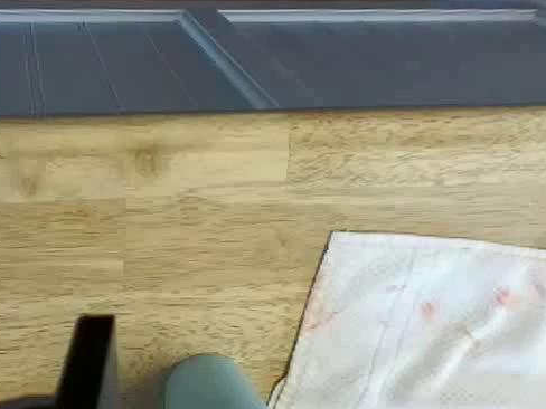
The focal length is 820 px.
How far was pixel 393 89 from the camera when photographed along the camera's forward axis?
0.618 meters

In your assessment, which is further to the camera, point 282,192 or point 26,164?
point 282,192

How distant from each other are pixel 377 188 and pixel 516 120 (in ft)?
0.315

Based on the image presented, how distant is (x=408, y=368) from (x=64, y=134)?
0.296 meters

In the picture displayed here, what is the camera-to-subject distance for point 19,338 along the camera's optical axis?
49.8cm

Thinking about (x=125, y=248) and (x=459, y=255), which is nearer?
(x=125, y=248)

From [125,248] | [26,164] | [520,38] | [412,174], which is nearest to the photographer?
[26,164]

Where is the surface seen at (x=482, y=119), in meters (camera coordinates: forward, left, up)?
(0.528, -0.128, 0.052)

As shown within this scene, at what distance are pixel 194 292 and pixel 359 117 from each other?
0.488ft

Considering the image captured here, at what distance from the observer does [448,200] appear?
0.543 metres

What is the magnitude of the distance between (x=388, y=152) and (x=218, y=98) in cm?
14.2

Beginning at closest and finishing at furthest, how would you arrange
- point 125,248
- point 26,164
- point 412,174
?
point 26,164, point 125,248, point 412,174

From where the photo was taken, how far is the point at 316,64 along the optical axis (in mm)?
691

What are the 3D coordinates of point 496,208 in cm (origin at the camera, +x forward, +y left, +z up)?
(55.6, -14.4, -0.3)

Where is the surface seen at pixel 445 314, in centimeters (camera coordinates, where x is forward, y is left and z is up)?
(57.9, -11.8, -7.7)

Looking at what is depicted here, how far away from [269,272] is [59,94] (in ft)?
0.673

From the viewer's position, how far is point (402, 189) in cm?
53.1

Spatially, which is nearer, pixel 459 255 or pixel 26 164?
pixel 26 164

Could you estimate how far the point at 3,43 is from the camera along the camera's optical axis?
753mm

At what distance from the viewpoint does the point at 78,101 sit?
0.577m

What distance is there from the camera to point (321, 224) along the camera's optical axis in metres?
0.524

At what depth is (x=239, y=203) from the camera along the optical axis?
1.648 ft

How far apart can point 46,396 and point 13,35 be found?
41.5cm
